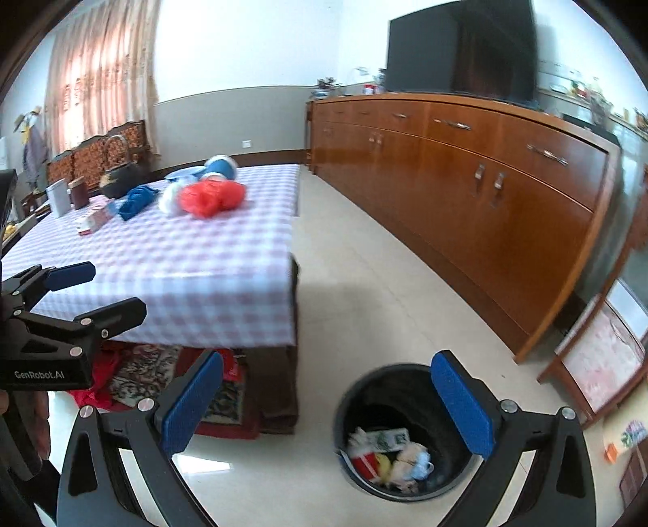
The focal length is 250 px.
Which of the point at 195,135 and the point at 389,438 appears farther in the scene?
the point at 195,135

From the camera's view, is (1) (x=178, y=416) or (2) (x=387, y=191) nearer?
(1) (x=178, y=416)

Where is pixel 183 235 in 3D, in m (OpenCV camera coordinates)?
(-0.194, -0.059, 0.292)

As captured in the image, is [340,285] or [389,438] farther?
[340,285]

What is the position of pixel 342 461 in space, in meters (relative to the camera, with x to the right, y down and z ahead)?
(0.020, 0.241, 0.265)

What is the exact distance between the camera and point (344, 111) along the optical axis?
1467mm

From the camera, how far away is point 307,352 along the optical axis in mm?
695

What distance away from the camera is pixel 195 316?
0.778 ft

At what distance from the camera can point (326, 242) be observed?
1223mm

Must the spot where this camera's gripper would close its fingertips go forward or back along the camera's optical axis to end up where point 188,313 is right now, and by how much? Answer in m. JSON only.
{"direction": "forward", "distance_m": 0.104}

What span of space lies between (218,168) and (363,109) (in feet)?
4.17

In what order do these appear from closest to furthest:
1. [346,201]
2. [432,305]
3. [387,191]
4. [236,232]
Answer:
[236,232]
[432,305]
[387,191]
[346,201]

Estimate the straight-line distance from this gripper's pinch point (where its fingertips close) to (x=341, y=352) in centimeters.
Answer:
60.1

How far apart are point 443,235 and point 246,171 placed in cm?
78.5

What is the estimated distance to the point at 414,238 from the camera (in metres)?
1.13

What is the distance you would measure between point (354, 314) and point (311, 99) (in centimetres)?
254.1

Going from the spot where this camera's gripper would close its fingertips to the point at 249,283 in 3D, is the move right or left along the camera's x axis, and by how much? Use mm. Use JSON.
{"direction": "left", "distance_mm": 74}

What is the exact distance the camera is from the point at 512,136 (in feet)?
1.68

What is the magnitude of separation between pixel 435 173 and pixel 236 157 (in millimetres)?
2312

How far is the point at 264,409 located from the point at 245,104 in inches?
110.06

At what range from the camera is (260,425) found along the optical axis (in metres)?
0.42

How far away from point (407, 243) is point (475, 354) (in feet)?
2.20

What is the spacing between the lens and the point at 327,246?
1.19 meters

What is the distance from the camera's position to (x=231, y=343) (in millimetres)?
280

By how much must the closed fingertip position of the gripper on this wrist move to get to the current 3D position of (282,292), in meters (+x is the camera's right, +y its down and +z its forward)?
(-0.043, -0.024, 0.102)

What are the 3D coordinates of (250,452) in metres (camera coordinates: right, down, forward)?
(-0.173, 0.394, 0.448)

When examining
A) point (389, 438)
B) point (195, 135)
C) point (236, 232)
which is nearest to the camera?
point (236, 232)
